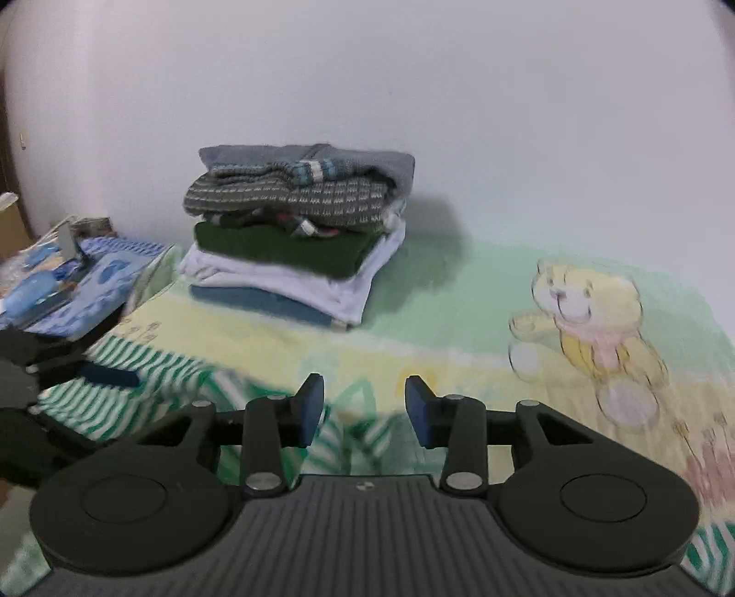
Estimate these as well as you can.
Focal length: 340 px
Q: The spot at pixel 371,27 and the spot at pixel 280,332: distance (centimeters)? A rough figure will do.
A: They're about 40 centimeters apart.
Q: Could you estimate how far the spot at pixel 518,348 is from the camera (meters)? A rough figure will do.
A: It's roughly 0.29 meters from the lens.
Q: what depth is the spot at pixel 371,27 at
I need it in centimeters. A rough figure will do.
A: It's about 34 centimeters away.
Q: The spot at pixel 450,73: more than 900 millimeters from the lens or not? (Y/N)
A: N.
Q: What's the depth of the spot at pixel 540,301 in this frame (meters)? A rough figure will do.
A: Somewhere near 0.34 meters.
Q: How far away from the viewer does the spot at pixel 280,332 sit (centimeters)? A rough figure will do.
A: 33 centimeters or so.
